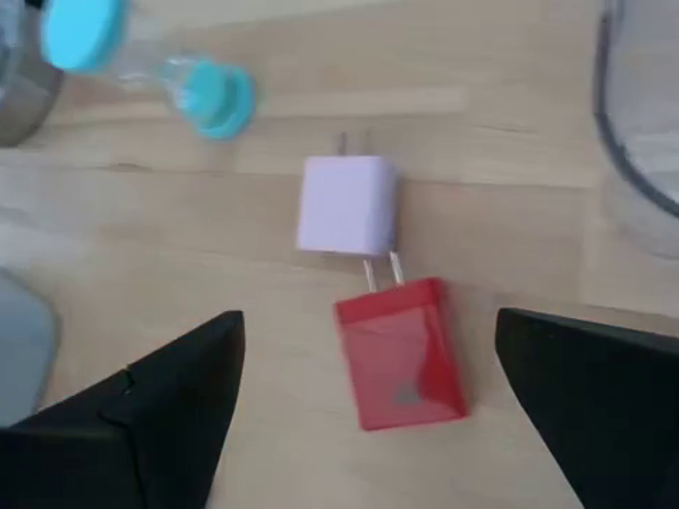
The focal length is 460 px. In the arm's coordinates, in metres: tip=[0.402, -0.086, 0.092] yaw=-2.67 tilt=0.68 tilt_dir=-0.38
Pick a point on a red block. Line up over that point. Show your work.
Red block: at (405, 352)
Going straight down, the gripper lands at: (467, 323)
Error right in the picture ≈ -0.018 m
Error up in the picture ≈ -0.011 m
Picture right, in the arm's axes = (cos(yaw), sin(yaw)) = (cos(-2.67), sin(-2.67)) = (-0.891, -0.454)
Picture up, in the arm's axes = (-sin(yaw), cos(yaw)) = (0.454, -0.891)
Move = error right · picture right + error up · picture up = -0.018 · (-0.891, -0.454) + (-0.011) · (0.454, -0.891) = (0.011, 0.018) m
New position = tip + move = (0.402, -0.086) + (0.011, 0.018) = (0.413, -0.068) m
Length of the move = √(0.011² + 0.018²) = 0.021 m
Lined up already (within 0.02 m)? 0.021 ≥ 0.02, so no
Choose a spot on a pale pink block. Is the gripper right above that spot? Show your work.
Pale pink block: at (350, 205)
Going straight down, the gripper lands at: (467, 323)
Error right in the picture ≈ -0.043 m
Error up in the picture ≈ 0.051 m
Picture right, in the arm's axes = (cos(yaw), sin(yaw)) = (cos(-2.67), sin(-2.67)) = (-0.891, -0.454)
Picture up, in the arm's axes = (-sin(yaw), cos(yaw)) = (0.454, -0.891)
Move = error right · picture right + error up · picture up = -0.043 · (-0.891, -0.454) + 0.051 · (0.454, -0.891) = (0.061, -0.026) m
New position = tip + move = (0.402, -0.086) + (0.061, -0.026) = (0.463, -0.112) m
Length of the move = √(0.061² + (-0.026)²) = 0.066 m
Lined up (within 0.02 m)? 0.066 ≥ 0.02, so no
